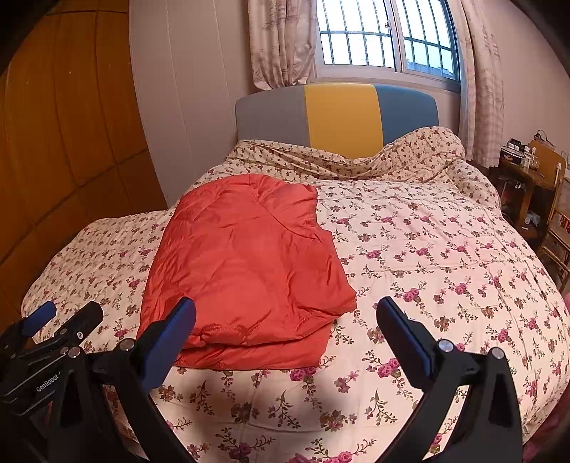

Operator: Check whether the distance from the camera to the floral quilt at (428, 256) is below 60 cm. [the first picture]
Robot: yes
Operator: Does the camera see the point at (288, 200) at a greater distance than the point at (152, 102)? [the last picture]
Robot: no
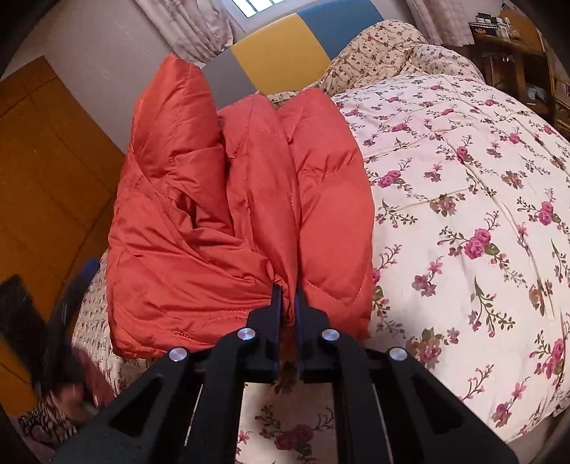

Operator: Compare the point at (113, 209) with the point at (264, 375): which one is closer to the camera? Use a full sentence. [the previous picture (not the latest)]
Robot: The point at (113, 209) and the point at (264, 375) differ in depth, and the closer of them is the point at (264, 375).
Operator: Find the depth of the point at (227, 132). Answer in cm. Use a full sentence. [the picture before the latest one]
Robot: Looking through the camera, the point at (227, 132) is about 138.6 cm away.
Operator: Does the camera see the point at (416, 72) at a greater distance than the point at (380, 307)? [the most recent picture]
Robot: yes
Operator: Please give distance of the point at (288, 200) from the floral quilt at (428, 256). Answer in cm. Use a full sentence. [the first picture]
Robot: From the point at (288, 200) to the floral quilt at (428, 256) it is 27.9 cm.
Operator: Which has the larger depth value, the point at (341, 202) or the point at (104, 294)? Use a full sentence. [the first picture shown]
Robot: Between the point at (104, 294) and the point at (341, 202), the one that lies farther from the camera is the point at (341, 202).
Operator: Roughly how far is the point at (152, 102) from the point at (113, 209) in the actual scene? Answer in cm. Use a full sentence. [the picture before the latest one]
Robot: The point at (152, 102) and the point at (113, 209) are 89.2 cm apart.
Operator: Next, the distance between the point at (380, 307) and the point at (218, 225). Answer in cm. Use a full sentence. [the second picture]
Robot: distance from the point at (380, 307) to the point at (218, 225) is roughly 13.0 cm
